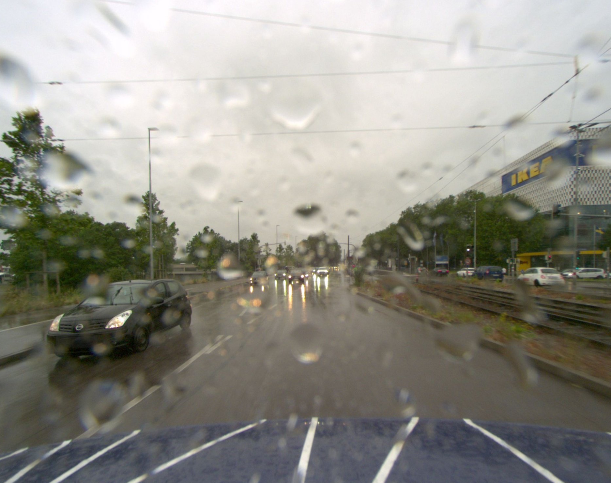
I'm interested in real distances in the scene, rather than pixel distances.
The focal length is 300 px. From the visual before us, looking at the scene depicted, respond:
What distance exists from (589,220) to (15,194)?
34577mm

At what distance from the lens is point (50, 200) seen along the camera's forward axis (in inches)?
543

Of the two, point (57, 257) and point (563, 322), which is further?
point (57, 257)

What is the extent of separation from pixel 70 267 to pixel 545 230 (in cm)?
8857

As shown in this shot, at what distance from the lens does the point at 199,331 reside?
26.9 feet

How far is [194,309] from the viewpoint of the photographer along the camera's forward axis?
8.93 m

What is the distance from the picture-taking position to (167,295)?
7289 mm

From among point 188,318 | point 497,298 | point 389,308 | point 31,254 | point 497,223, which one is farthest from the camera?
point 497,223

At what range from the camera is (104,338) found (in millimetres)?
5356

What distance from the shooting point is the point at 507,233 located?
5677 cm

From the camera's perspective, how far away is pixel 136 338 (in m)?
5.75

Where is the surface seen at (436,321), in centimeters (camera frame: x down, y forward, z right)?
(246, 873, 400)

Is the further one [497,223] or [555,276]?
[497,223]

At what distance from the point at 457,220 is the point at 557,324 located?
71070 millimetres

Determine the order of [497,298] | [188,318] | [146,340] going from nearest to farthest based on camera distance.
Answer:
[146,340]
[188,318]
[497,298]

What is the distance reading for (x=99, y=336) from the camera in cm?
539

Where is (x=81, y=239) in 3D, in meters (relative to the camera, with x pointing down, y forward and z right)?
(-0.04, 49.93, -36.35)

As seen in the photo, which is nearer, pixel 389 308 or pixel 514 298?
pixel 389 308

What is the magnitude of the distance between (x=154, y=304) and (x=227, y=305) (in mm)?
6598

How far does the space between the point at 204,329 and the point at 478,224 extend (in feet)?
217

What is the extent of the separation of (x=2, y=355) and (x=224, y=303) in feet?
30.1

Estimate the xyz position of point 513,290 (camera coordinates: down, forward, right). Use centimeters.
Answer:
(339, 1942, 1417)

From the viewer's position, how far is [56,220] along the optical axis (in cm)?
1461
